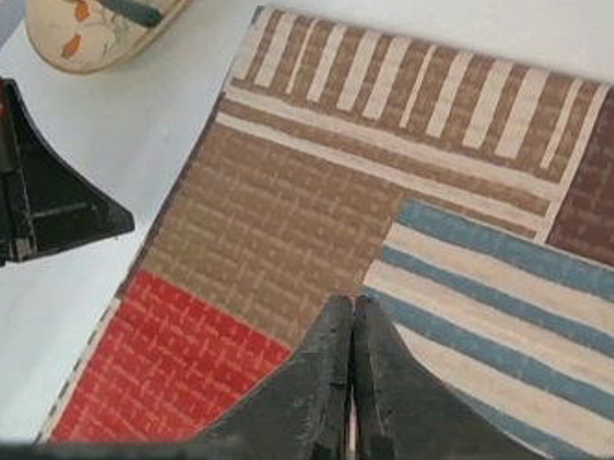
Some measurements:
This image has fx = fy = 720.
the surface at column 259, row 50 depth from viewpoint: 19.3 in
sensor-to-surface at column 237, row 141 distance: 18.7 in
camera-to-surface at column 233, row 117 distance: 19.0 in
